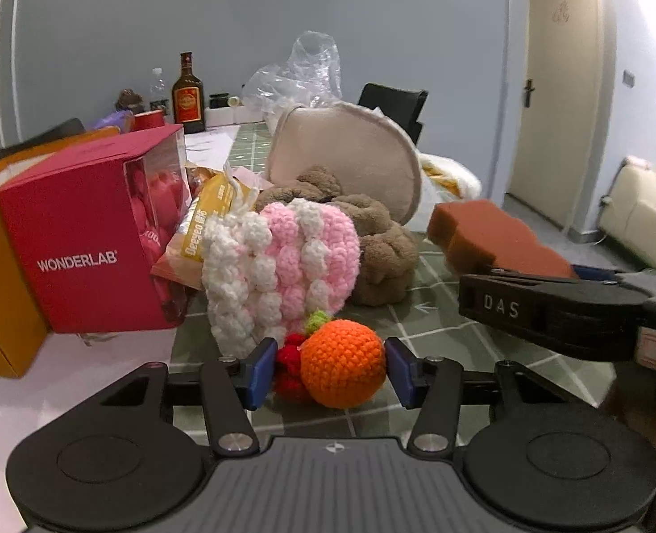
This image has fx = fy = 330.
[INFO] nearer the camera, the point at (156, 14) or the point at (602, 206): point at (156, 14)
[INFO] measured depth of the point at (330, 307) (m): 0.191
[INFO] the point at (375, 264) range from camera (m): 0.212
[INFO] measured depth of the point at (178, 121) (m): 0.824
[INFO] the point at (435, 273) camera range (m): 0.260
